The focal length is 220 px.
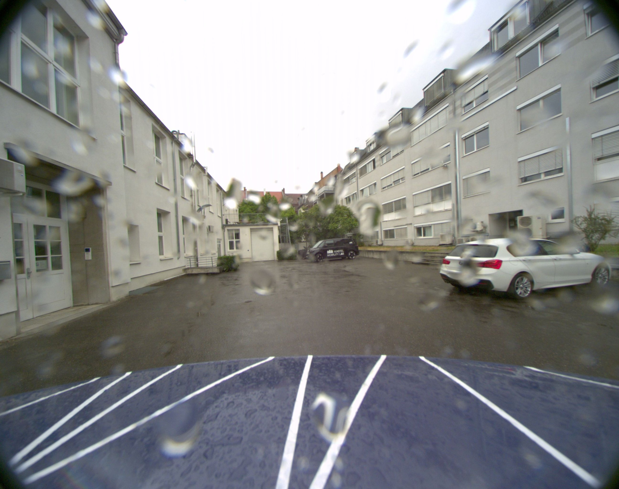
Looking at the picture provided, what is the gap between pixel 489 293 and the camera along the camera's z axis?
4.96m

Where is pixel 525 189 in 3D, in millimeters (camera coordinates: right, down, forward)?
(12488, -3343, 12632)

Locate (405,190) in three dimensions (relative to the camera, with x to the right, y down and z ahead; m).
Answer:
(9.73, -5.78, 22.25)

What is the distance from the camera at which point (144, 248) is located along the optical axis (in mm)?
9055

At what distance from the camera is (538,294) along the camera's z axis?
513 centimetres

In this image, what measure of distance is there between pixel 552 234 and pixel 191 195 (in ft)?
69.0

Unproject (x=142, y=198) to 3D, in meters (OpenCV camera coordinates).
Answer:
(-7.03, -2.04, 9.09)

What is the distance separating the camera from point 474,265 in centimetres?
532

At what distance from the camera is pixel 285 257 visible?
21.8 metres

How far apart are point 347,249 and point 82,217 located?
16.0 m

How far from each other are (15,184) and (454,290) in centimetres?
909

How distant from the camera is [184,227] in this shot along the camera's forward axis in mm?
13992

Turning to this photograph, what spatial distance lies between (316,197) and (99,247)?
143 ft

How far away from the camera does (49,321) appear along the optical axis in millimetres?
5327

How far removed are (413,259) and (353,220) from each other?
51.9 ft

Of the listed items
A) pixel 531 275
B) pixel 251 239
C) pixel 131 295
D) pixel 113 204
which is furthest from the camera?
pixel 251 239

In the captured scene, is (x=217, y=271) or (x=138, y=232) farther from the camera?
(x=217, y=271)

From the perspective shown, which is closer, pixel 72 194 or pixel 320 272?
pixel 72 194

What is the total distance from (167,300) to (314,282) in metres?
5.31

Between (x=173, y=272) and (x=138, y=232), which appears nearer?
(x=138, y=232)

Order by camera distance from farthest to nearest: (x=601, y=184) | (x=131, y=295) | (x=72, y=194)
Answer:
1. (x=601, y=184)
2. (x=131, y=295)
3. (x=72, y=194)

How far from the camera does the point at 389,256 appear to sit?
54.1 ft

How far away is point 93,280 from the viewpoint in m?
6.11
